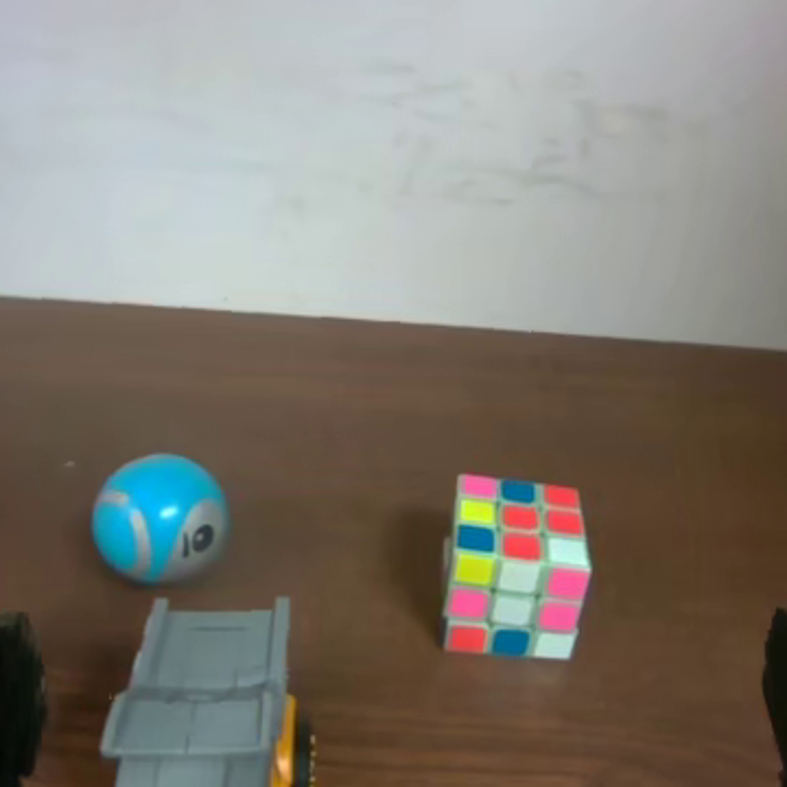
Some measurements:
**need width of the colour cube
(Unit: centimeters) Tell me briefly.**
I'd estimate 5.7 centimetres.

